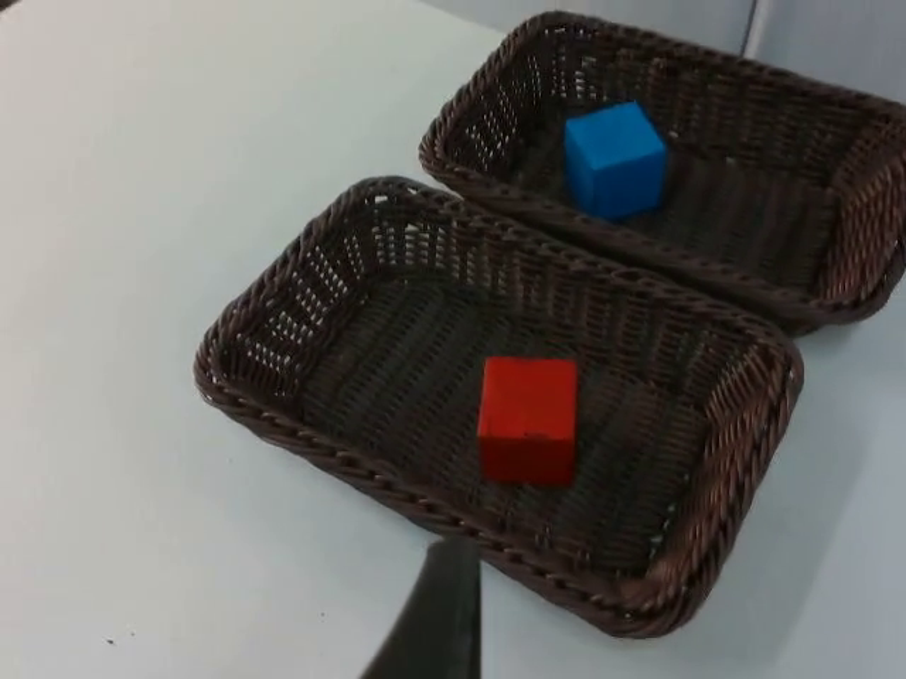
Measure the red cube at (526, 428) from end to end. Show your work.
True span ~ 6.7 cm
Edge pixels: (525, 482), (528, 358)
Apparent span = sqrt((528 - 525)**2 + (482 - 358)**2) = 124 px
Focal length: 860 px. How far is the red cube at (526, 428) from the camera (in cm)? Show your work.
Distance from the camera = focal length * true span / apparent span = 860 * 6.7 / 124 = 46.5 cm
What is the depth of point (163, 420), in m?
0.52
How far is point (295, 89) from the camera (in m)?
0.71
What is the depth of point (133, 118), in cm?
69.6
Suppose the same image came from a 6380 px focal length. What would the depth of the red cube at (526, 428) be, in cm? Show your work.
Distance from the camera = focal length * true span / apparent span = 6380 * 6.7 / 124 = 344.7 cm
